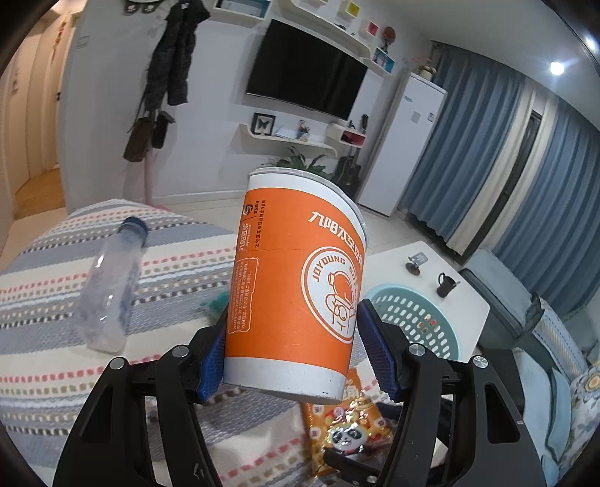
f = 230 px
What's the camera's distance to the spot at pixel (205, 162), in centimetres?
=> About 156.3 centimetres from the camera.
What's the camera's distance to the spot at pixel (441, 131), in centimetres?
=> Looks like 211.8 centimetres.
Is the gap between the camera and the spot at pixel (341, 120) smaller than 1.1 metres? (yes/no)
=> no
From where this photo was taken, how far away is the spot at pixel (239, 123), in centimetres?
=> That's 151.8 centimetres.
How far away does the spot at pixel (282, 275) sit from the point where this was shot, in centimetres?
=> Approximately 8.8 centimetres.
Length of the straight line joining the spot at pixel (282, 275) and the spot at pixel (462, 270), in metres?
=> Approximately 1.718 metres.
